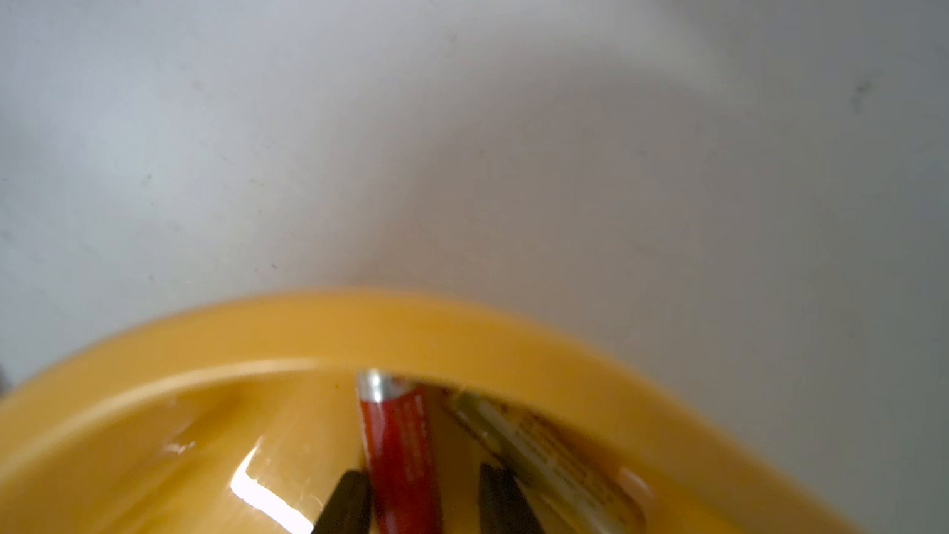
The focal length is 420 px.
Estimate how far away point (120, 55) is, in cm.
9.0
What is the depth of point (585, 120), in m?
0.091
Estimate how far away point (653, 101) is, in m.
0.090
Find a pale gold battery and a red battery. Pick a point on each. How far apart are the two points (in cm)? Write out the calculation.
Pale gold battery: at (553, 464), depth ≈ 8.6 cm
Red battery: at (404, 497), depth ≈ 8.4 cm
Difference across the image ≈ 3.1 cm
Depth difference = 8.6 − 8.4 = 0.2 cm
Distance = √(difference across the image² + depth difference²) = √(3.1² + 0.2²) = 3.1 cm
